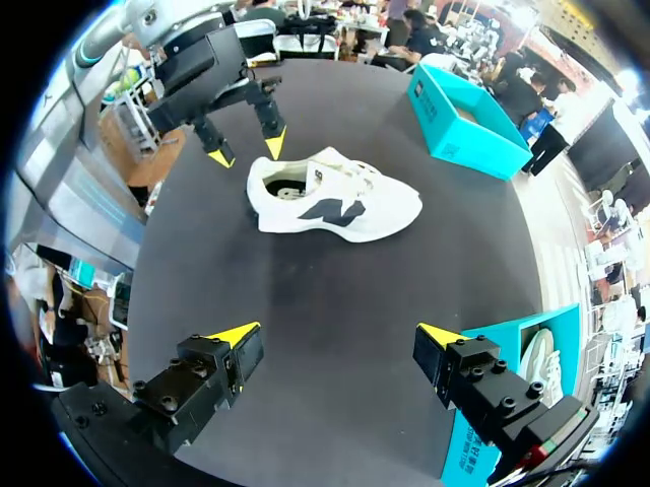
<question>camera to the point at (241,221) distance pls
I need it in m. Round it. Leave out the unit.</question>
<answer>0.35</answer>
<question>What's the camera's distance to the shoe at (335,202) (m)? Round it. Leave out the unit.</question>
<answer>0.29</answer>
<question>Measure how far the point at (241,221) and the shoe at (335,202) are from each other. I need it in m. Round it. Leave out the unit.</question>
<answer>0.18</answer>
<question>From the camera, how far is the point at (431,307) (m)? Round it. Leave out the unit.</question>
<answer>0.34</answer>
